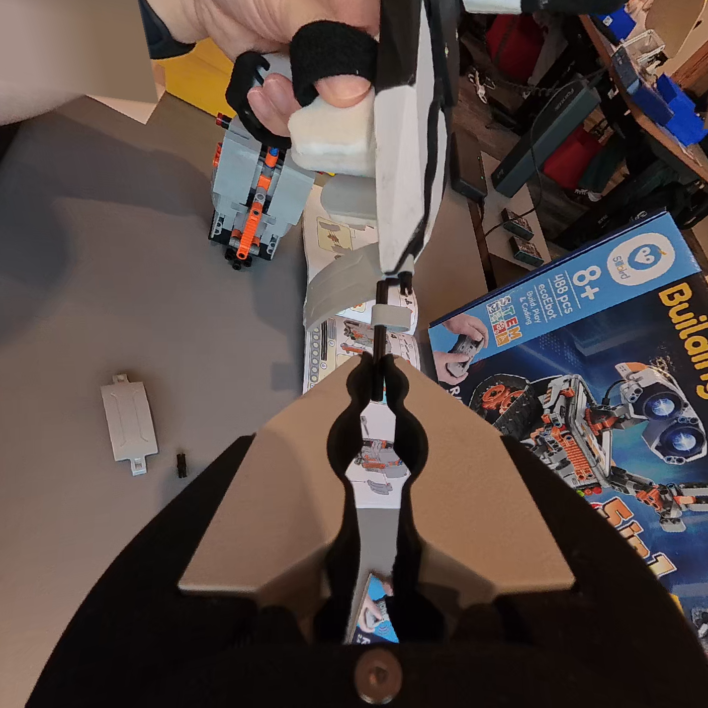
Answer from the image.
(1) What's the range from the camera to the small grey bushing at pixel (392, 318)?
Solution: 15.4 centimeters
(2) Has the tiny black pin at pixel (182, 464) got more than 20 centimeters of space between it and the camera? Answer yes or no.
Solution: yes
(3) So which is further, the spot at pixel (569, 72) or the spot at pixel (68, 216)?
Solution: the spot at pixel (569, 72)
